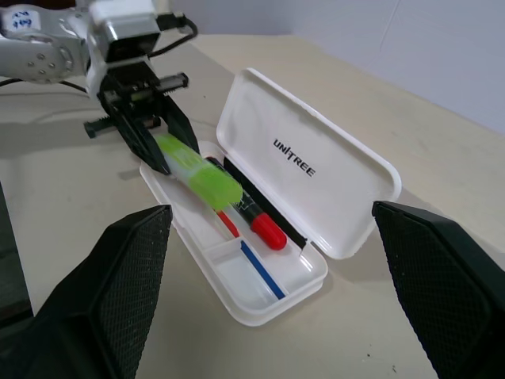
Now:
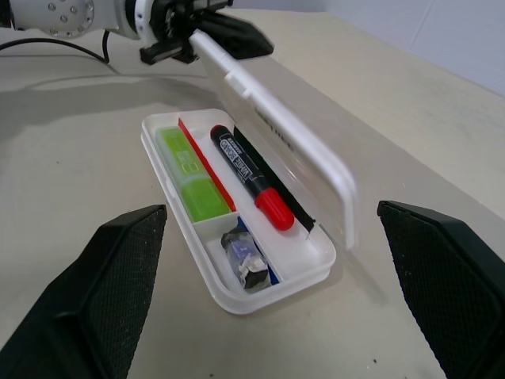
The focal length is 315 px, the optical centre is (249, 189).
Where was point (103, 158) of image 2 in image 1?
[109, 192]
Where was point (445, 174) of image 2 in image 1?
[409, 189]
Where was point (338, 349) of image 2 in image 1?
[339, 348]
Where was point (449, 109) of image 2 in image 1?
[406, 129]
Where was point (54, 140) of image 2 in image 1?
[60, 178]
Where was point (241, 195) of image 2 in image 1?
[239, 222]
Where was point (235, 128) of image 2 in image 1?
[226, 158]
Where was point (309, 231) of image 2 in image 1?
[302, 248]
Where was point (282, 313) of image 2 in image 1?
[289, 322]
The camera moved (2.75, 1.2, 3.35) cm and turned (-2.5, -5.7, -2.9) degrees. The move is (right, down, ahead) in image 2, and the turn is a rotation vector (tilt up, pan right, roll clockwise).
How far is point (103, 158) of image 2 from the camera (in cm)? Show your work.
Same point in image 1: (109, 192)
Lens distortion: small
Without the rotation = (109, 192) rotated by (2.5, 5.7, 2.9) degrees = (145, 172)
Shift in x = 145 − 103 = 42 px
Pixels from centre = 145 − 249 = -104 px
Depth = (focal length × move right − pixels from centre × move ahead) ÷ shift = (315 × 2.75 − (-104) × 3.35) ÷ 42 = (866.25 − (-348.4)) ÷ 42 = 1214.65 ÷ 42 = 28.9 cm
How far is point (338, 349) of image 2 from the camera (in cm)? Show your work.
Same point in image 1: (339, 348)
Lens distortion: small
Without the rotation = (339, 348) rotated by (2.5, 5.7, 2.9) degrees = (364, 341)
Shift in x = 364 − 338 = 26 px
Pixels from centre = 364 − 249 = 115 px
Depth = (focal length × move right − pixels from centre × move ahead) ÷ shift = (315 × 2.75 − 115 × 3.35) ÷ 26 = (866.25 − 385.25) ÷ 26 = 481 ÷ 26 = 18.5 cm
